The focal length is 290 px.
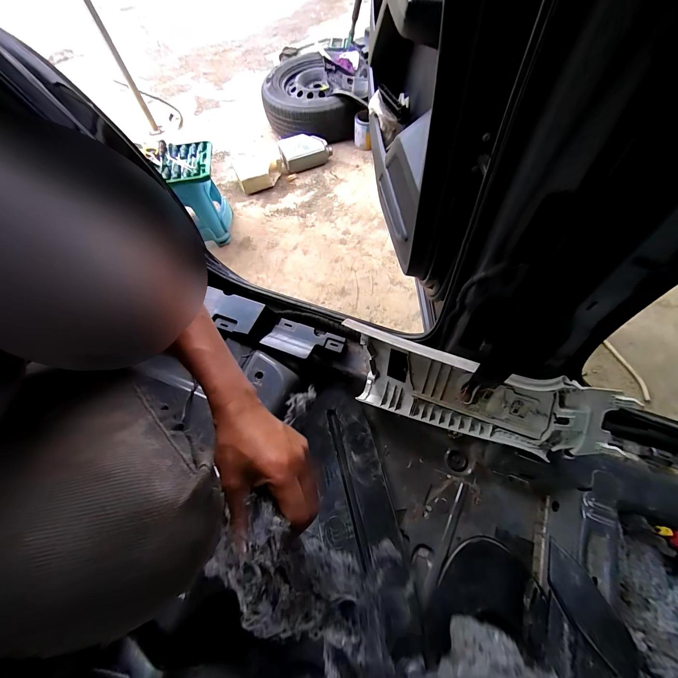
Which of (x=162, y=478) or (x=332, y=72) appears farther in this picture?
(x=332, y=72)

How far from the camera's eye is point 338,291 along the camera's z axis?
1.412 meters

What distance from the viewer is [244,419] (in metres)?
0.284

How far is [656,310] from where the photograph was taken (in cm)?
116.5

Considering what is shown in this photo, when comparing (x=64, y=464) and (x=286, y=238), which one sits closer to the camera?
(x=64, y=464)

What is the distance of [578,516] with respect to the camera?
0.579 m

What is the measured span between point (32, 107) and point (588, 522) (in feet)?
3.274

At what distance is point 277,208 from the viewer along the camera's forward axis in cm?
164.2

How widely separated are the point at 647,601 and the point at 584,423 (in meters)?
0.361

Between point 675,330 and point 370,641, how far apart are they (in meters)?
1.587

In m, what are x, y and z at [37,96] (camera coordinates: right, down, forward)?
(-0.278, -0.224, 0.267)

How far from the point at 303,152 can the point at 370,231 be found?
664 mm

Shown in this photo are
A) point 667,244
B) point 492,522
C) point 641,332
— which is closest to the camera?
point 667,244

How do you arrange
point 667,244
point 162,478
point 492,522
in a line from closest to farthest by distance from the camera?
point 162,478 → point 667,244 → point 492,522

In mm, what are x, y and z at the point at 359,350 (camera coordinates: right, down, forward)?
(55, 31, 759)

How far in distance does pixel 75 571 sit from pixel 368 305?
1.263m

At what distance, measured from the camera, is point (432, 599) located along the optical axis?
0.556 meters

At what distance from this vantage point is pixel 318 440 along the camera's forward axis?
0.707 metres

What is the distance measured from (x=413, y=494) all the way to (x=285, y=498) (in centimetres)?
51.7

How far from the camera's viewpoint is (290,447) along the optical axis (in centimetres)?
27.7

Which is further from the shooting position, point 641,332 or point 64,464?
point 641,332

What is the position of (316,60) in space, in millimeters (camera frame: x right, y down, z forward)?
(-145, -1770, 1836)

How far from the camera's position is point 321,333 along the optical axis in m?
0.765
